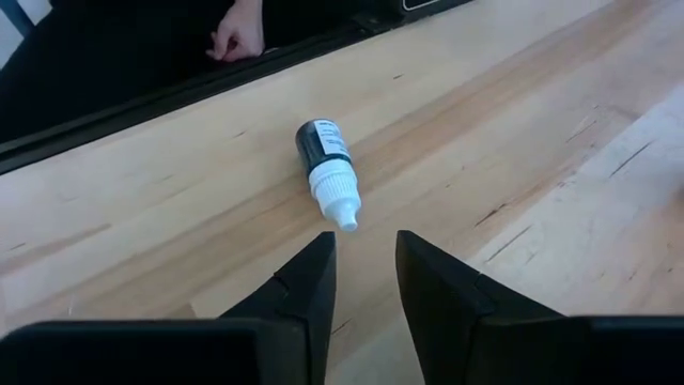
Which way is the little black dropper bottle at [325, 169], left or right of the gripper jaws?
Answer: left
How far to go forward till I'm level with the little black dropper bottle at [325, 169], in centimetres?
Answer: 2.6
